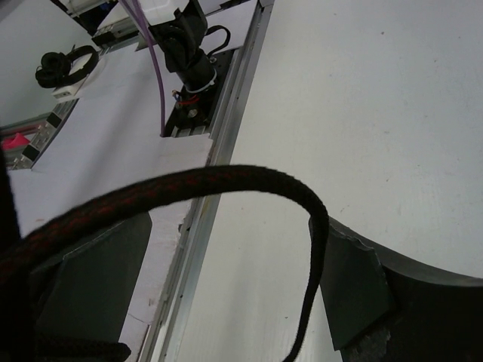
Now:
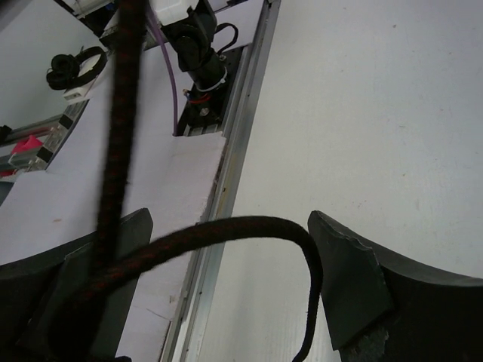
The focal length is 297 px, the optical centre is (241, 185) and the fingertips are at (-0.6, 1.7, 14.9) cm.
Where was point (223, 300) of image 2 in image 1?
[203, 304]
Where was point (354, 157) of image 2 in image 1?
[338, 162]
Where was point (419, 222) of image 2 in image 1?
[401, 228]
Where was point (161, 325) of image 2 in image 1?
[138, 328]
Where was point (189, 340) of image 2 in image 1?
[168, 345]
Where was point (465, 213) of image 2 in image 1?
[445, 219]
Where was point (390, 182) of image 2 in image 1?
[373, 187]
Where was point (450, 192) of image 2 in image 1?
[432, 198]
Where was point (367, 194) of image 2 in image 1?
[350, 199]
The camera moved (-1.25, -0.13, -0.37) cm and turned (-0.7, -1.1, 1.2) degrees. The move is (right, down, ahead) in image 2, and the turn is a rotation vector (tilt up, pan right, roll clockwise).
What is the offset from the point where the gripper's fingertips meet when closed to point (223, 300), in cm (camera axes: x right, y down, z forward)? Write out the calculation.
Same point in image 1: (203, 304)
Lens distortion: small
Without the rotation = (203, 304) rotated by (0.7, 1.1, -1.2) degrees = (211, 300)
Disparity in x = 211 - 223 = -12 px
Pixels from centre = 211 - 241 = -30 px
Depth = (focal length · move right - pixels from centre · move ahead) / disparity = (297 · (-1.25) - (-30) · (-0.37)) / (-12) = (-371.25 - 11.1) / (-12) = -382.35 / (-12) = 31.9 cm
Right of the camera = (x - centre x) · depth / focal length = (223 - 241) · 31.9 / 297 = -1.9 cm
Down from the camera = (y - centre y) · depth / focal length = (300 - 185) · 31.9 / 297 = 12.4 cm
Offset = (right, down, depth) - fingertips = (-1.9, 12.4, 31.9) - (-0.6, 1.7, 14.9) = (-1.3, 10.7, 17.0) cm
Would the fingertips close on that exact spot? no
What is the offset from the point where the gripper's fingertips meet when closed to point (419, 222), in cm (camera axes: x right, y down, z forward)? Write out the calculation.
Same point in image 1: (401, 228)
Lens distortion: small, but the shift is too small to rely on once the turn is undone
Depth by eye ≈ 28.1 cm
Right of the camera ≈ 17.1 cm
Down from the camera ≈ 3.6 cm
Offset = (right, down, depth) - fingertips = (17.1, 3.6, 28.1) - (-0.6, 1.7, 14.9) = (17.7, 1.9, 13.2) cm
Would the fingertips close on that exact spot? no
